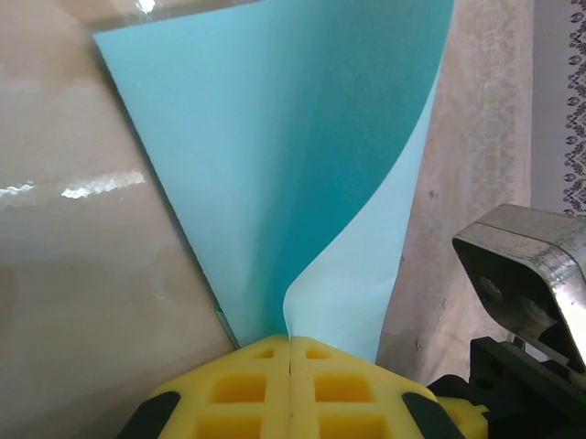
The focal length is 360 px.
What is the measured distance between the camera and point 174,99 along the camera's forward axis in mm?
71

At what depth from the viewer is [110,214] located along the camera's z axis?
65mm

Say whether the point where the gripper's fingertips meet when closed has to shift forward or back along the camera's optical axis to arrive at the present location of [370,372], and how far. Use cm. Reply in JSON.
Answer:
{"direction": "back", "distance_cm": 2.3}

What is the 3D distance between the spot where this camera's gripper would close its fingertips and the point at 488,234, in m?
0.070

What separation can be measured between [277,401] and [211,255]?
3.4 centimetres

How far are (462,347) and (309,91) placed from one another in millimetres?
243

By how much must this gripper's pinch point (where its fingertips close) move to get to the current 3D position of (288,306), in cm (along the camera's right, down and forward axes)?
(0.0, -1.2, 0.4)

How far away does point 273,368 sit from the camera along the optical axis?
72 mm

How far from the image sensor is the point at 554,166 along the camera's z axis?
58.6cm

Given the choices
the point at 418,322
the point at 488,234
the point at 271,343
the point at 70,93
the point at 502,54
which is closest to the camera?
the point at 70,93

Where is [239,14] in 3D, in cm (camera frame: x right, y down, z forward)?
(-1.1, -4.7, 8.0)

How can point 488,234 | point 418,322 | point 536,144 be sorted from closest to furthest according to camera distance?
point 488,234, point 418,322, point 536,144

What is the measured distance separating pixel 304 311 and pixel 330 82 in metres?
0.064

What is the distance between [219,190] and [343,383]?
48 mm

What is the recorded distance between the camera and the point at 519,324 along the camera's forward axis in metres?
0.118

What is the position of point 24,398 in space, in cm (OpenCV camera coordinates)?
(-4.1, 2.7, 5.6)

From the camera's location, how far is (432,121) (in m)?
0.191

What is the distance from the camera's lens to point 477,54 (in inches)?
10.27

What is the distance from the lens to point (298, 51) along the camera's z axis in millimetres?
90

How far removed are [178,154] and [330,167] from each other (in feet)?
0.145

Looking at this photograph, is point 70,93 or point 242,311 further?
point 242,311

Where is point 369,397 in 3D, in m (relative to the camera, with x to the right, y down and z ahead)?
(0.015, 0.032, 0.066)

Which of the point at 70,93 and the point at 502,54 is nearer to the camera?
the point at 70,93

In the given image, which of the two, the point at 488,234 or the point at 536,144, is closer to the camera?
the point at 488,234

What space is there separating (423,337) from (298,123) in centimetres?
15.2

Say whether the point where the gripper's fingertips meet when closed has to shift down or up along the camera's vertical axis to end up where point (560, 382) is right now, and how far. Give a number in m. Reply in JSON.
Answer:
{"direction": "down", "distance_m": 0.018}

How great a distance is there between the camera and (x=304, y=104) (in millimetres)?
94
